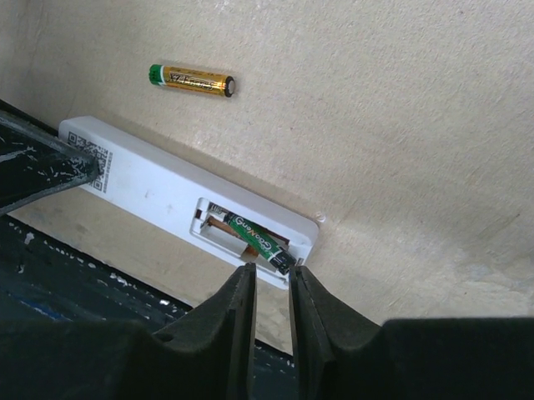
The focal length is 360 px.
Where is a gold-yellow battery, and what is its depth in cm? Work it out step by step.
Location: (198, 81)
Endpoints: (150, 72), (234, 87)
Apparent span = sqrt((234 - 150)^2 + (87 - 72)^2) = 85 px
True span ≈ 4.3 cm
Distance = focal length * true span / apparent span = 360 * 4.3 / 85 = 18.2 cm
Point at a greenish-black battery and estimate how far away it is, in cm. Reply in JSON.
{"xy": [248, 229], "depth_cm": 18.0}
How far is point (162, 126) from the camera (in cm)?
19.8
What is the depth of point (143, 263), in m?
0.237
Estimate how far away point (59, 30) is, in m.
0.195
